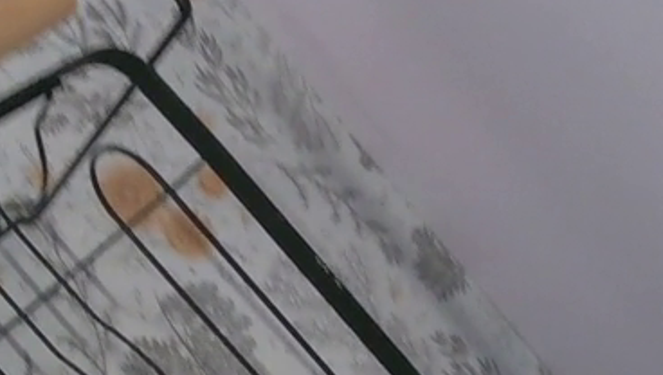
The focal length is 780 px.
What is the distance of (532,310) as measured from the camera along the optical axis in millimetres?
554

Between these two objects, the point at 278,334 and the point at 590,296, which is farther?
the point at 590,296

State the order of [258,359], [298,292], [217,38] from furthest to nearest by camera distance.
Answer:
1. [217,38]
2. [298,292]
3. [258,359]

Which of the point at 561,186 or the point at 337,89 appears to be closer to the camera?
the point at 561,186

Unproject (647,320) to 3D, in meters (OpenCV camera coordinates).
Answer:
(0.198, 0.084, 0.500)

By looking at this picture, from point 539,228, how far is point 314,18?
0.649ft

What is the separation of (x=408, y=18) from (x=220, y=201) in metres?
0.156

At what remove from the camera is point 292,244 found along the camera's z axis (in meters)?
0.312

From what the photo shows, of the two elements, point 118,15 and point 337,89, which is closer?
point 118,15

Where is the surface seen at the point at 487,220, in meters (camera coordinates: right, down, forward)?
(0.103, 0.023, 0.529)

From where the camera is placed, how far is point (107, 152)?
442mm

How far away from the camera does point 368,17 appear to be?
488mm

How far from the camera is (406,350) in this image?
0.513 metres

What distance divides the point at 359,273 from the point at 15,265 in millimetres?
221

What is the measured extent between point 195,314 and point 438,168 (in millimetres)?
192

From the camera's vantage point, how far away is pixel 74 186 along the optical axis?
424mm

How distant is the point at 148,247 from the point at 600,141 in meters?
0.261

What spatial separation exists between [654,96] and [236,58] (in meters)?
0.253

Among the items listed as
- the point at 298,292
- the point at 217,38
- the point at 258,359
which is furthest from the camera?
the point at 217,38

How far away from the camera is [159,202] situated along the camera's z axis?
17.71 inches

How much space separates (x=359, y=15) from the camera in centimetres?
49.1

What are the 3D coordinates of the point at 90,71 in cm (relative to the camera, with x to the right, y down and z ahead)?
(-14.3, -6.9, 45.4)

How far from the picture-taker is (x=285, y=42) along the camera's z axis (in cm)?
53.7
